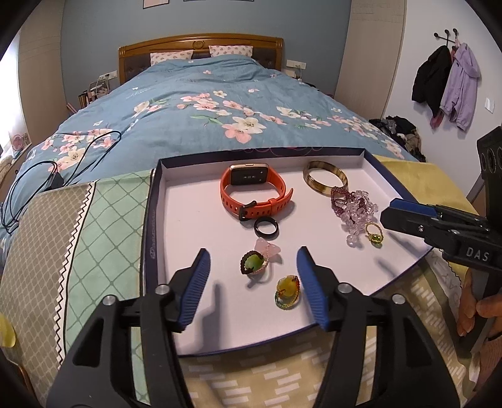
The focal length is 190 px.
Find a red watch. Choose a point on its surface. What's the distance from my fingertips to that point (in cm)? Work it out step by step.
Where the fingertips would meet: at (252, 252), depth ≈ 13.1 cm
Red watch: at (250, 173), depth ≈ 20.6 cm
Ahead = object depth − fingertip depth = 20.6 − 13.1 = 7.5 cm
Right of the fingertips ≈ -0.3 cm
Down from the fingertips ≈ -6.6 cm
Total distance = √(ahead² + right² + down²) = √(7.5² + (-0.3)² + (-6.6)²) = 10.0 cm
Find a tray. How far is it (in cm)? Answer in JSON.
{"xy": [237, 313], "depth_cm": 12.0}
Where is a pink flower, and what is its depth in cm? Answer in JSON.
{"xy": [232, 132], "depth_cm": 43.0}
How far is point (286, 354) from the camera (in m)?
0.100
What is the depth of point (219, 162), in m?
0.215
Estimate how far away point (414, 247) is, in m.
0.171
